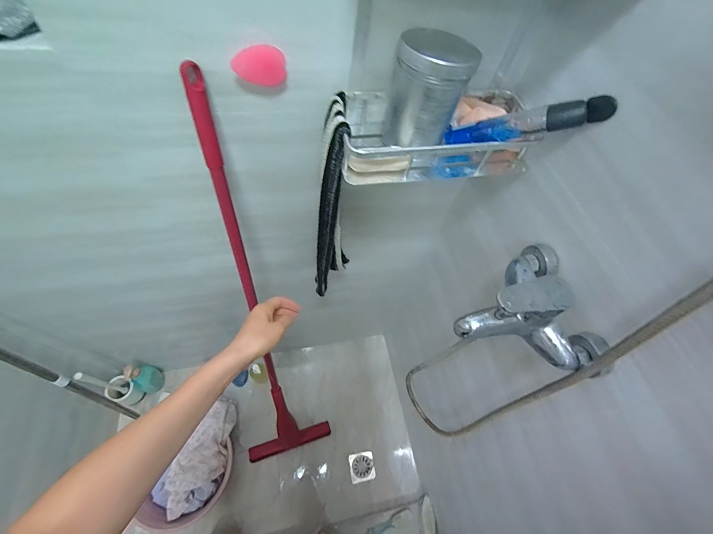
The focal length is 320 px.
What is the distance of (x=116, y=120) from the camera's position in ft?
1.521

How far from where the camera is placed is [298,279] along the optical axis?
90.9 cm

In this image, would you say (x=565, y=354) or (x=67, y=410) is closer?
(x=565, y=354)

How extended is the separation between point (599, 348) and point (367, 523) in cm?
112.7

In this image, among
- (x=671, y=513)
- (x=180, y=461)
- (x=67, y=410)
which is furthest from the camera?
(x=180, y=461)

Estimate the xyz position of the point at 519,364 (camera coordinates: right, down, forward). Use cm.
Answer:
(30.9, 18.4, 60.7)

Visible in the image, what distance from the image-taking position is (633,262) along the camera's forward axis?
0.384 m

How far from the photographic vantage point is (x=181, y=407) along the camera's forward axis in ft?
1.187

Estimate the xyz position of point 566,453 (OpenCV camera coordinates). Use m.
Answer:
(0.338, 0.301, 0.516)

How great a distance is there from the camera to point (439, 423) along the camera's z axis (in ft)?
3.257

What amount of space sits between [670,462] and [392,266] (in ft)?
2.419

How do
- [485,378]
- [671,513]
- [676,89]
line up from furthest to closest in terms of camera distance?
[485,378] → [671,513] → [676,89]

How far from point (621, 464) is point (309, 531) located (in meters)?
1.165

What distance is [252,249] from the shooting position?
2.523 feet

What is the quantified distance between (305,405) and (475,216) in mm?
1112

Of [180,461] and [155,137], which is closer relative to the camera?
[155,137]

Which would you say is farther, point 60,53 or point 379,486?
point 379,486

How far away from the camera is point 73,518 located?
0.890 ft

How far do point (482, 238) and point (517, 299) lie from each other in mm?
317

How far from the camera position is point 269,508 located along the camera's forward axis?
46.90 inches

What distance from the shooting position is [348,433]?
136.5 cm

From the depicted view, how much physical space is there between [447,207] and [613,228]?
15.23 inches

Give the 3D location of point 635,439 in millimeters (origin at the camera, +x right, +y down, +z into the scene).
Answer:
(352, 218, 404)
